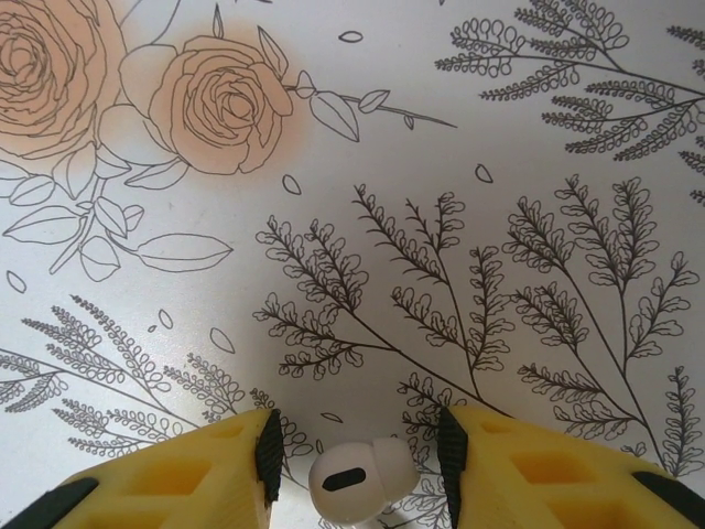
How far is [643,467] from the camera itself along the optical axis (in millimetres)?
64

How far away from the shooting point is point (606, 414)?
90 mm

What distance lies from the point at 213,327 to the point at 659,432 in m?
0.098

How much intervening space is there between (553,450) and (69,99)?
11.2 centimetres

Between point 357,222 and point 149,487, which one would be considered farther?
point 357,222

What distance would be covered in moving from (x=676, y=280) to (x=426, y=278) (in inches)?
1.94

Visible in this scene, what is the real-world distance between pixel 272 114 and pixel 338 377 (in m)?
0.056

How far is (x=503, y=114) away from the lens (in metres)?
0.081

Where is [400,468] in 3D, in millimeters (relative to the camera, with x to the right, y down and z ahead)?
(9, 43, 89)

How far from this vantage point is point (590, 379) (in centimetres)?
8.9

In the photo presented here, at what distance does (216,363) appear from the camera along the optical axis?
0.094 meters

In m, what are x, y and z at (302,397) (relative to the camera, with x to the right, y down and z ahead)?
(-0.012, 0.029, 0.094)

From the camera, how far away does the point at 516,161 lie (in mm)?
82

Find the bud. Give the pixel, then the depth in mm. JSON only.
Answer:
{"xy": [357, 475], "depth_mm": 84}

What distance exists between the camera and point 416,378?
92mm

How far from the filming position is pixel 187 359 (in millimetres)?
95

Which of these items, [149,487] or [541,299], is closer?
[149,487]
